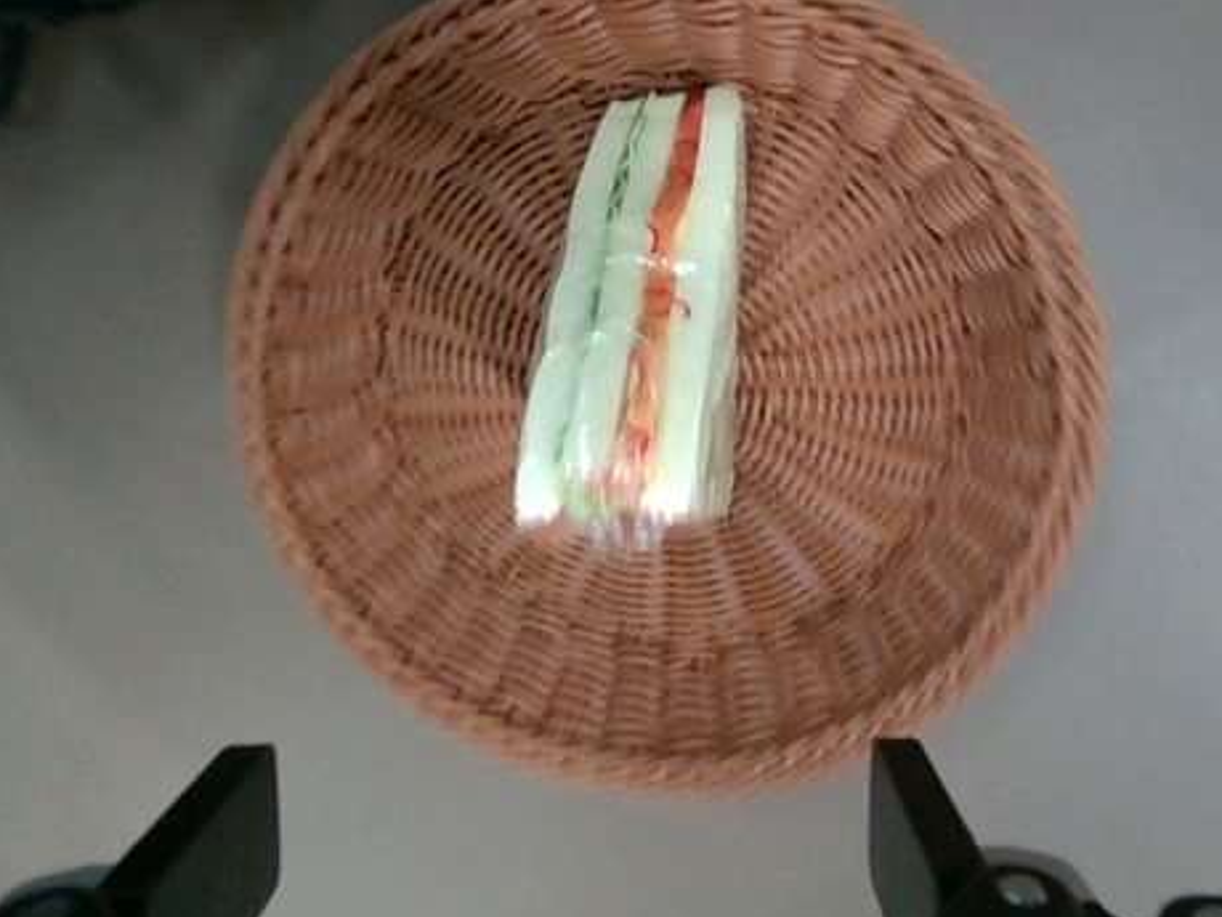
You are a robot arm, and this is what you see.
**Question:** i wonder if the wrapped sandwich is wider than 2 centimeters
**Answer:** Yep.

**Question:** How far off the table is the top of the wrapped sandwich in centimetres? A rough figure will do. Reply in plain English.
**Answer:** Its top is 11 centimeters up.

